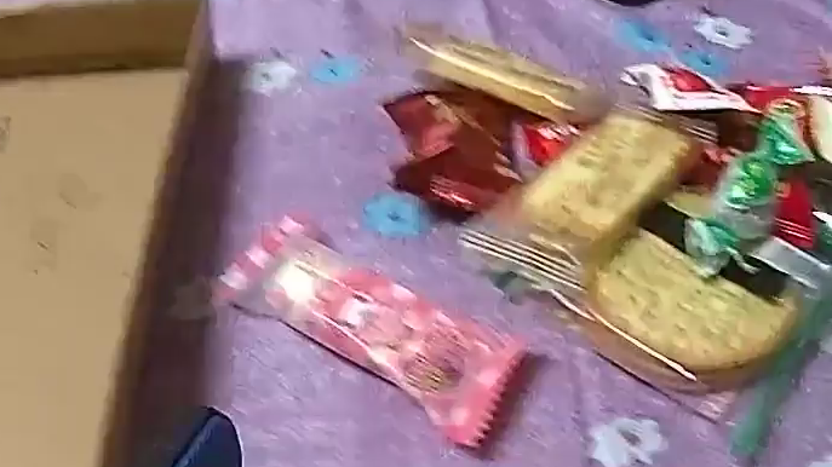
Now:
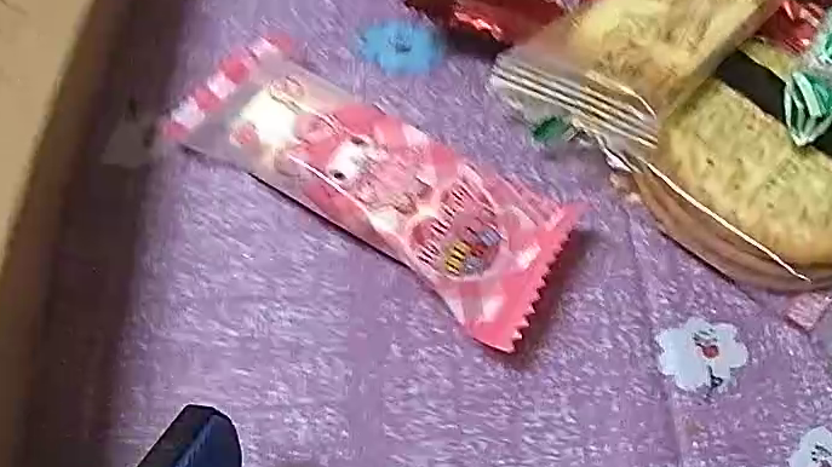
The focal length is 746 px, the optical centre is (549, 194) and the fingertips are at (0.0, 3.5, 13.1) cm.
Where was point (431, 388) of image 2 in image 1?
out of view
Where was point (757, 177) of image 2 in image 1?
[667, 304]
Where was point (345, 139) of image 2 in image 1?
[351, 297]
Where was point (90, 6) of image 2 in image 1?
[158, 190]
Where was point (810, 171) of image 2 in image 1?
[714, 295]
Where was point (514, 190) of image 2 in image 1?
[479, 328]
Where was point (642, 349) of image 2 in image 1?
[578, 441]
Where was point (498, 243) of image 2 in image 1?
[464, 369]
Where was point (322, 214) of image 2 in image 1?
[337, 352]
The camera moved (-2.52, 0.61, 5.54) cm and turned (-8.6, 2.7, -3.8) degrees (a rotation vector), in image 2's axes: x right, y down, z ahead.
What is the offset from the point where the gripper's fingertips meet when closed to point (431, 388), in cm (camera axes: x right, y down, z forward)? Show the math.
Same point in image 1: out of view, so can't triangulate
Depth by eye ~ 14.4 cm
Right of the camera ~ -2.4 cm
Down from the camera ~ 3.9 cm
Offset = (right, down, depth) - fingertips = (-2.4, 3.9, 14.4) - (0.0, 3.5, 13.1) = (-2.4, 0.4, 1.3) cm
Is that point where the fingertips would close? maybe
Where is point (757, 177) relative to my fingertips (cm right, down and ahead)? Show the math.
Same point in image 1: (667, 304)
Lens distortion: small
With the camera's turn undone = (667, 304) rotated by (8.6, -2.7, 3.8) degrees = (626, 197)
Parallax in x = 626 - 757 = -131 px
Pixels from centre = 626 - 549 = 77 px
Depth = (focal length * move right - pixels from centre * move ahead) / parallax = (746 * (-2.52) - 77 * 5.54) / (-131) = (-1879.92 - 426.58) / (-131) = -2306.5 / (-131) = 17.6 cm
Right of the camera = (x - centre x) * depth / focal length = (757 - 549) * 17.6 / 746 = 4.9 cm
Down from the camera = (y - centre y) * depth / focal length = (177 - 194) * 17.6 / 746 = -0.4 cm
Offset = (right, down, depth) - fingertips = (4.9, -0.4, 17.6) - (0.0, 3.5, 13.1) = (4.9, -3.9, 4.5) cm
Is that point where the fingertips would close? no
